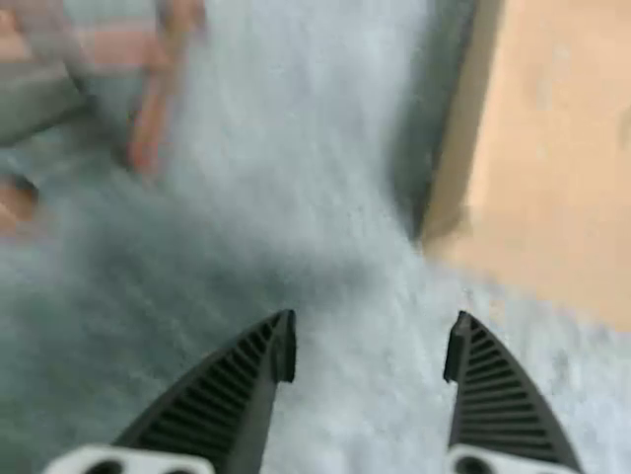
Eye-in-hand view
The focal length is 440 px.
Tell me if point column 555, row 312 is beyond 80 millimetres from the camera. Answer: Yes.
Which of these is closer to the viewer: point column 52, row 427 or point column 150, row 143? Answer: Point column 52, row 427.
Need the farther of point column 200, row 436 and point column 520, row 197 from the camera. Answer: Point column 520, row 197.
